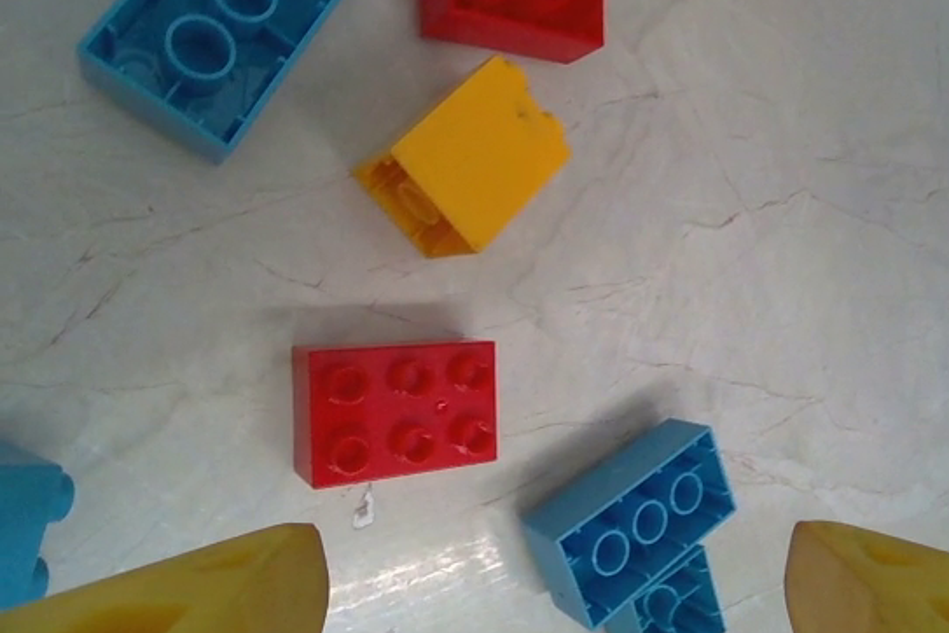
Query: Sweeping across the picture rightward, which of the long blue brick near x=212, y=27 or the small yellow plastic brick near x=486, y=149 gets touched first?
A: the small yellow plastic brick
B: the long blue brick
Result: B
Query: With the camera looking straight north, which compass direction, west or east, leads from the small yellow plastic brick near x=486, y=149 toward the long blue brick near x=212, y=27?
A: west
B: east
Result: A
